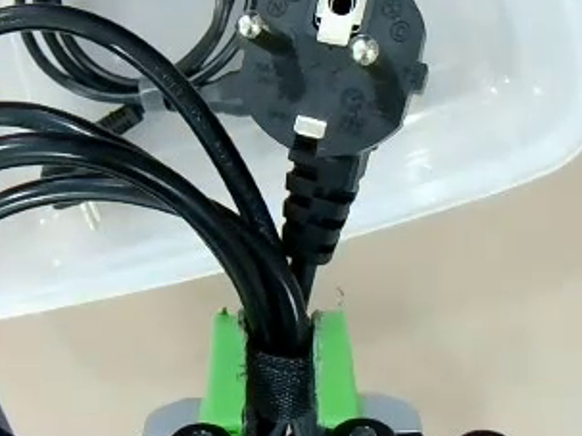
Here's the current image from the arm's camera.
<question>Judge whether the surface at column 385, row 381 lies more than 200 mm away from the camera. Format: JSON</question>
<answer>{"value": true}</answer>
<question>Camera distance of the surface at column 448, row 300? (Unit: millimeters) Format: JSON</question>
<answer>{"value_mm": 379}</answer>
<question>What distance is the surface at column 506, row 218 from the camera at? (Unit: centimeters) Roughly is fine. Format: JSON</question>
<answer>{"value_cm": 36}</answer>
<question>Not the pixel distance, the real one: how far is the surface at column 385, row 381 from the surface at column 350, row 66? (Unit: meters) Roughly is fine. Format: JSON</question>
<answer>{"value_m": 0.31}</answer>
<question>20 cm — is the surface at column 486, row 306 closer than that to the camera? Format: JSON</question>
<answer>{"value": false}</answer>
